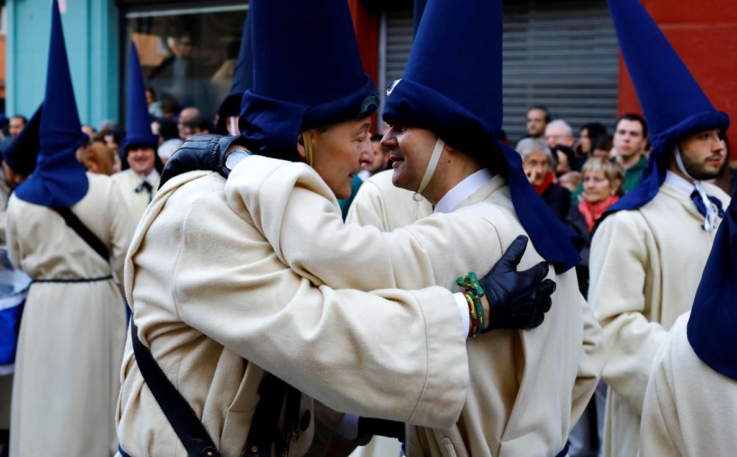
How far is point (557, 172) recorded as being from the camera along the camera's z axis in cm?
780

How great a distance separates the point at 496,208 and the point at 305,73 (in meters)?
0.67

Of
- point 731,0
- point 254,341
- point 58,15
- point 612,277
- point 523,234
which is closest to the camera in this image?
point 254,341

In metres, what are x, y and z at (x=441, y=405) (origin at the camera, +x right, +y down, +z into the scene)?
(0.18, 0.44, 2.24)

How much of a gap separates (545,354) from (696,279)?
76.9 inches

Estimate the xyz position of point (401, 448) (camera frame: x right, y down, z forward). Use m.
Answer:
(0.11, 0.71, 2.95)

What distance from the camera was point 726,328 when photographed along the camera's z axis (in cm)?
259

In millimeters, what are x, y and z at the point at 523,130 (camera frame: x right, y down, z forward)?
(1715, -1085, 10086)

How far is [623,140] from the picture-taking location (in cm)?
721

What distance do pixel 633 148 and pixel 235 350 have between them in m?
5.59

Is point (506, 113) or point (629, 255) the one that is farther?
point (506, 113)

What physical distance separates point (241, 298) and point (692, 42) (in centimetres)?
689

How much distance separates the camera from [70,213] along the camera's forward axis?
19.2ft

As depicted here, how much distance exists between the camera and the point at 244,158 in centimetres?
243

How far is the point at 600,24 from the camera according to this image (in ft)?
30.8

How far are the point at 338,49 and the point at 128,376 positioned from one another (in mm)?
1120

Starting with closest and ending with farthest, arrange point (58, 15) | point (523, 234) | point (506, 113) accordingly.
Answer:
point (523, 234), point (58, 15), point (506, 113)

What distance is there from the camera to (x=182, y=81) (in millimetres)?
12984

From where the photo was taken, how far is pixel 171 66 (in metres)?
13.1

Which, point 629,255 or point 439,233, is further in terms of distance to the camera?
point 629,255

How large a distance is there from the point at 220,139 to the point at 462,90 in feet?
2.39

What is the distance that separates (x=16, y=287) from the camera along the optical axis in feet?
19.7

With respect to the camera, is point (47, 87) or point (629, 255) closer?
point (629, 255)
